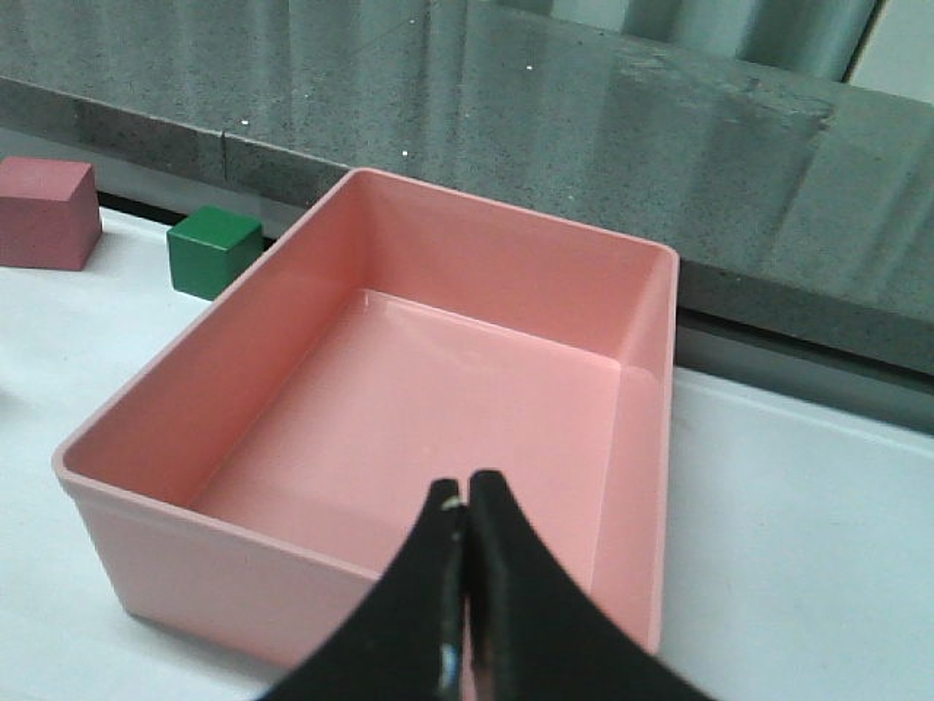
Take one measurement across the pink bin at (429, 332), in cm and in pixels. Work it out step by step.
Actual span ≈ 25.3 cm
Edges: (104, 406), (668, 434)
Apparent span = sqrt((668 - 104)^2 + (434 - 406)^2) = 565 px
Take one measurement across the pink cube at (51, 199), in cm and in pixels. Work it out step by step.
Actual span ≈ 8.1 cm
Edges: (51, 159), (51, 267)
Apparent span = 267 - 159 = 108 px
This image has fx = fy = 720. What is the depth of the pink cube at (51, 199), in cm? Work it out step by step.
Distance from the camera = focal length * actual span / apparent span = 720 * 8.1 / 108 = 54.0 cm
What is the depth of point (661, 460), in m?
0.333
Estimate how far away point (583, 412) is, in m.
0.493
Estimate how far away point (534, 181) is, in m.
0.570
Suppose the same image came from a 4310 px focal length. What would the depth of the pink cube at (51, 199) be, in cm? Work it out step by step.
Distance from the camera = focal length * actual span / apparent span = 4310 * 8.1 / 108 = 323.2 cm
